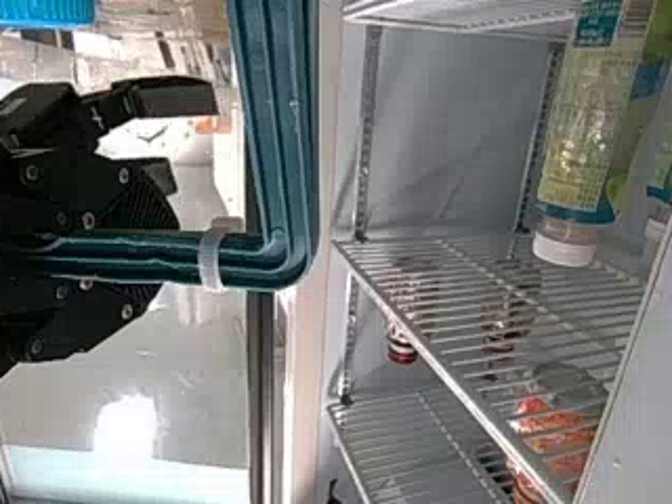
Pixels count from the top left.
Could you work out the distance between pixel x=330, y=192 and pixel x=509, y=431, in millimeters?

Best guess: 385 mm.

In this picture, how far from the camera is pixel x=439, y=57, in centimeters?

Around 58.7 cm.

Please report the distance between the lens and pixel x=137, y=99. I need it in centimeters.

I'd estimate 35.4 cm.

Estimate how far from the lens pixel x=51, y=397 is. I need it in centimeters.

Depth: 71.8 cm.

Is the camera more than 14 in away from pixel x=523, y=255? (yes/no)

Yes

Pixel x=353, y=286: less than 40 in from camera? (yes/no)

Yes

